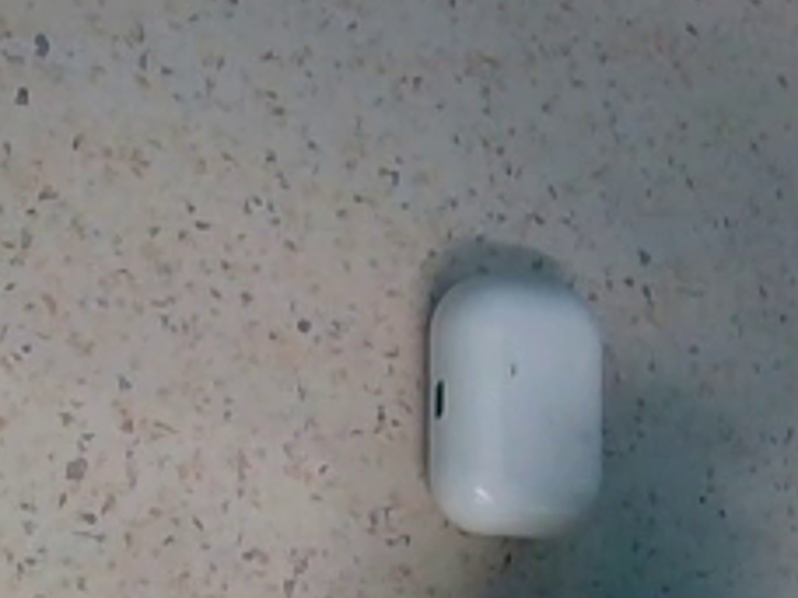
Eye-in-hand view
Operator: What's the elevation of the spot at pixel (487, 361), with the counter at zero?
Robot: 0.018 metres
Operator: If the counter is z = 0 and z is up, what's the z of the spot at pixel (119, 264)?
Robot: 0.000 metres
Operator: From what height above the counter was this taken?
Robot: 0.248 metres
